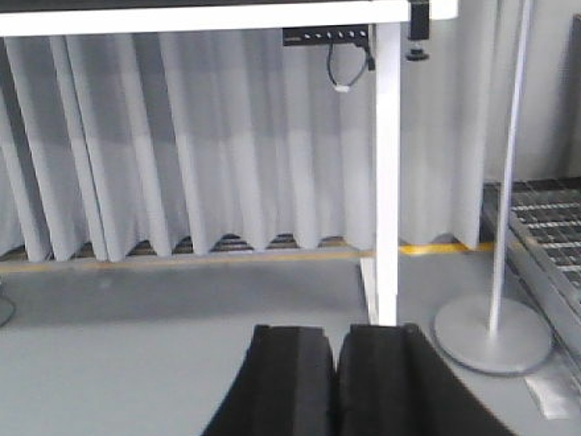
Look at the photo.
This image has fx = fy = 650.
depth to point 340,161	184.2 cm
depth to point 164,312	173.9 cm
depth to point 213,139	181.9 cm
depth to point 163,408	143.4 cm
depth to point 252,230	191.1 cm
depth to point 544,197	178.5 cm
